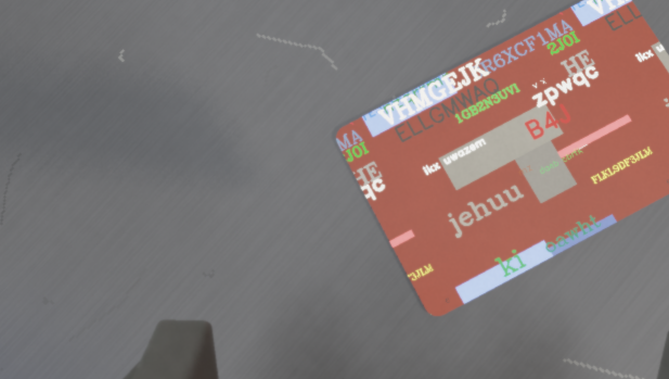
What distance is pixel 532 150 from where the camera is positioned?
0.170m

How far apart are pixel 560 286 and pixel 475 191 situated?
0.031 metres

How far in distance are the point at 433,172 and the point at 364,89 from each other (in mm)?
29

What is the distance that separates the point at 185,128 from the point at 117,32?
0.035m

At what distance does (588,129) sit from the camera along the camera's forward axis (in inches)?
6.66

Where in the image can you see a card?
[530, 149]

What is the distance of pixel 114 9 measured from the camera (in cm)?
18.8

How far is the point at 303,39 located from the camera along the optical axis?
18.1 centimetres

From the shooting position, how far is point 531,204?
16.7 cm

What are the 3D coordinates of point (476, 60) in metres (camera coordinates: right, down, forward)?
(0.037, -0.034, 0.175)

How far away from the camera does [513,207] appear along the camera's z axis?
168mm

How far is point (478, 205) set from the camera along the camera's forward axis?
0.169m

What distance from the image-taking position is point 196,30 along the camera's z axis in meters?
0.185

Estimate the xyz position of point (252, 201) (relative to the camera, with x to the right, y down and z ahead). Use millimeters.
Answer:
(-21, 3, 176)
